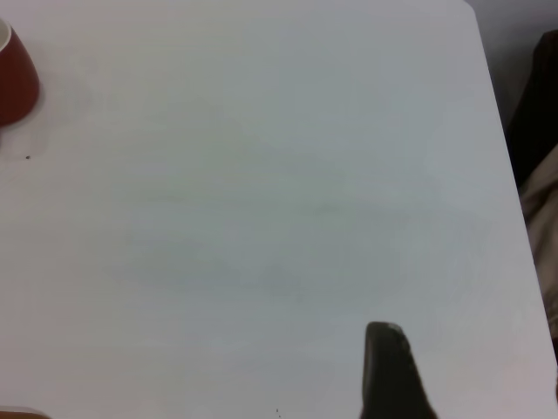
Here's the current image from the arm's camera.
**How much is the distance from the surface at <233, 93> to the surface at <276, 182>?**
approximately 4.9 inches

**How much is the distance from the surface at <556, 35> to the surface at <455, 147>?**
approximately 8.9 inches

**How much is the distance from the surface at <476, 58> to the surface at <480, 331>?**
approximately 13.7 inches

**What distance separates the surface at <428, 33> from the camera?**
approximately 26.5 inches

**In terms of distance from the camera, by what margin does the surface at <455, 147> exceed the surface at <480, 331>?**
approximately 4.0 inches

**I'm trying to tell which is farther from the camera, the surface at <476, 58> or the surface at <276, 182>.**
the surface at <476, 58>

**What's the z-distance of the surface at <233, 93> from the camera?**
approximately 23.7 inches

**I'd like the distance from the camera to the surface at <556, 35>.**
approximately 26.1 inches

